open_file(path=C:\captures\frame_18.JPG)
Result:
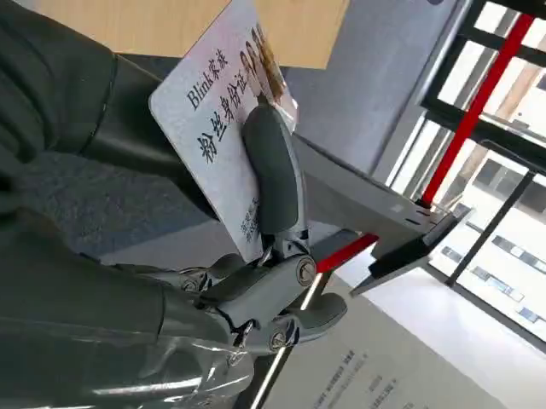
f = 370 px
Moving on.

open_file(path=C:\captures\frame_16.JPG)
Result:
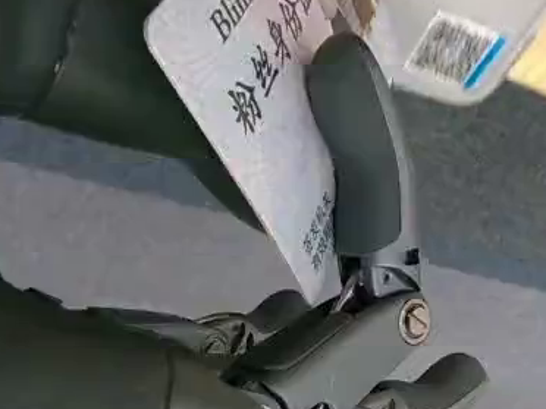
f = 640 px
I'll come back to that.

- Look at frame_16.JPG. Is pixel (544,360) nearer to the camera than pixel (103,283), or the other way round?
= pixel (103,283)
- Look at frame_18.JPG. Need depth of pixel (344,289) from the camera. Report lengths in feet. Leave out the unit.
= 10.7
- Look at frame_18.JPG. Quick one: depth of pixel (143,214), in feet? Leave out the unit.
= 5.3
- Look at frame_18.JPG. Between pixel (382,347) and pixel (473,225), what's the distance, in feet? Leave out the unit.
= 4.7
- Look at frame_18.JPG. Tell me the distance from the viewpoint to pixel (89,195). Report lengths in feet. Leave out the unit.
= 4.4
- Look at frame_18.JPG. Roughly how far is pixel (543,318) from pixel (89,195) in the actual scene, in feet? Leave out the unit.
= 12.2
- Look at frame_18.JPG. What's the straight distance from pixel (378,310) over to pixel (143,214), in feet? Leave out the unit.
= 7.1
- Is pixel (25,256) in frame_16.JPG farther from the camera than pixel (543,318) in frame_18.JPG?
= No
